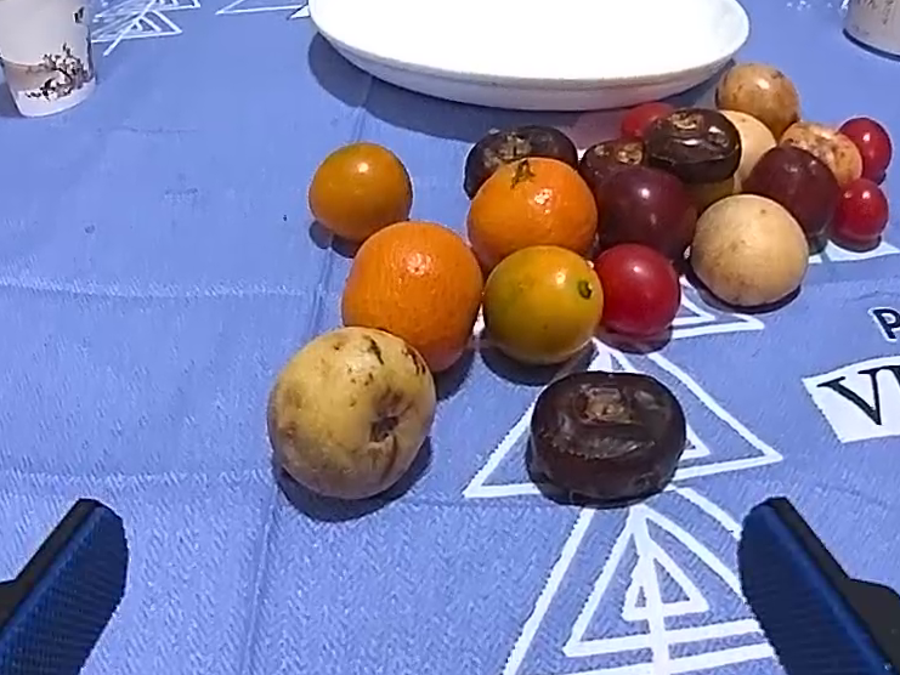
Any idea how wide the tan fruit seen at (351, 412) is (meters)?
~0.042m
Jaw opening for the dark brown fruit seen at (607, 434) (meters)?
~0.042m
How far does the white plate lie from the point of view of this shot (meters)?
~0.446m
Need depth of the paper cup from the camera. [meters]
~0.346m
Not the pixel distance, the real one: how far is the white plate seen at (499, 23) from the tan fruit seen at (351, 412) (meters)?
~0.339m
